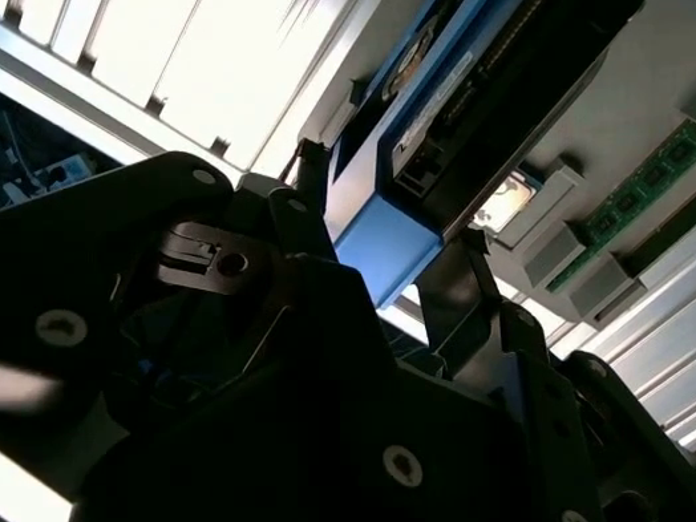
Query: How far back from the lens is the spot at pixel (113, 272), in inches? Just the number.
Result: 3
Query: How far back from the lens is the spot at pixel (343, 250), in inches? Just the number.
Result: 5
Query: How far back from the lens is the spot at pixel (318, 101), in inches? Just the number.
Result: 11
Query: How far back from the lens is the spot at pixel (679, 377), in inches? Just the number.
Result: 14
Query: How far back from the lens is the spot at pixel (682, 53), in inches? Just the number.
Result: 10
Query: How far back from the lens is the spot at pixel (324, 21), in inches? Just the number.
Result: 10
